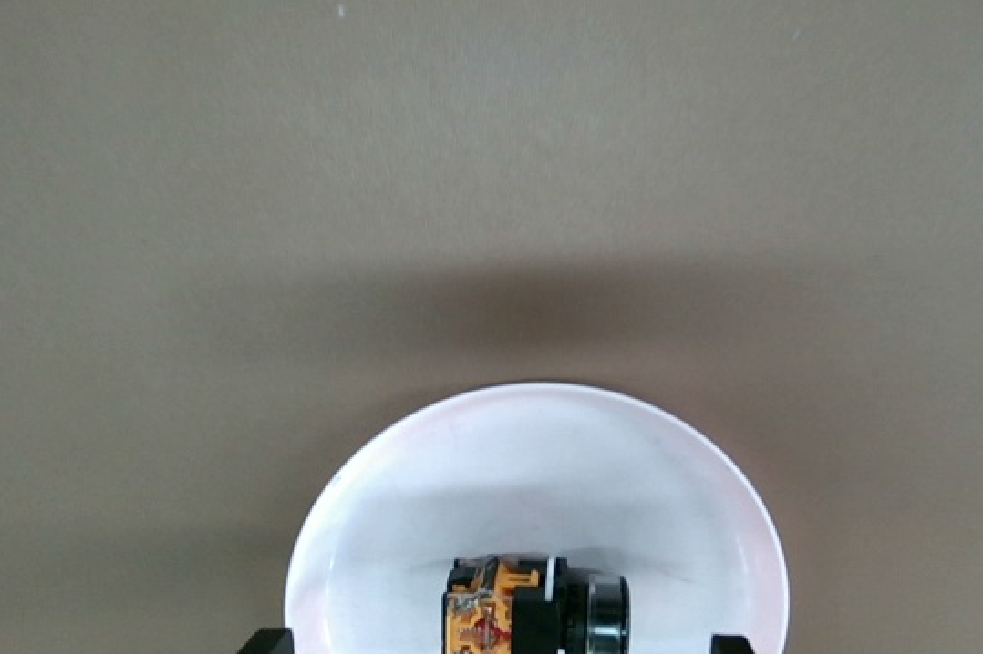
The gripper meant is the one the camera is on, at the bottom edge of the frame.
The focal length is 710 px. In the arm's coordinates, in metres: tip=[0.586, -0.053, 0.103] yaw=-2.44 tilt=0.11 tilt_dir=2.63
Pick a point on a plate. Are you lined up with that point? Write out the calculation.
Plate: at (531, 439)
Going straight down, the gripper lands at: (512, 497)
Gap right in the picture ≈ 0.007 m
Gap up in the picture ≈ 0.023 m
Picture right, in the arm's axes = (cos(yaw), sin(yaw)) = (cos(-2.44), sin(-2.44)) = (-0.764, -0.645)
Picture up, in the arm's axes = (-sin(yaw), cos(yaw)) = (0.645, -0.764)
Move = gap right · picture right + gap up · picture up = 0.007 · (-0.764, -0.645) + 0.023 · (0.645, -0.764) = (0.009, -0.022) m
New position = tip + move = (0.586, -0.053) + (0.009, -0.022) = (0.595, -0.075) m
Distance to move = √(0.009² + (-0.022)²) = 0.024 m
Lined up (within 0.02 m)? 0.024 ≥ 0.02, so no
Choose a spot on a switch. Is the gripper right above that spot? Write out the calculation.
Switch: at (524, 618)
Going straight down, the gripper lands at: (512, 497)
Gap right in the picture ≈ 0.004 m
Gap up in the picture ≈ -0.036 m
Picture right, in the arm's axes = (cos(yaw), sin(yaw)) = (cos(-2.44), sin(-2.44)) = (-0.764, -0.645)
Picture up, in the arm's axes = (-sin(yaw), cos(yaw)) = (0.645, -0.764)
Move = gap right · picture right + gap up · picture up = 0.004 · (-0.764, -0.645) + (-0.036) · (0.645, -0.764) = (-0.026, 0.025) m
New position = tip + move = (0.586, -0.053) + (-0.026, 0.025) = (0.560, -0.028) m
Distance to move = √((-0.026)² + 0.025²) = 0.036 m
Lined up (within 0.02 m)? 0.036 ≥ 0.02, so no
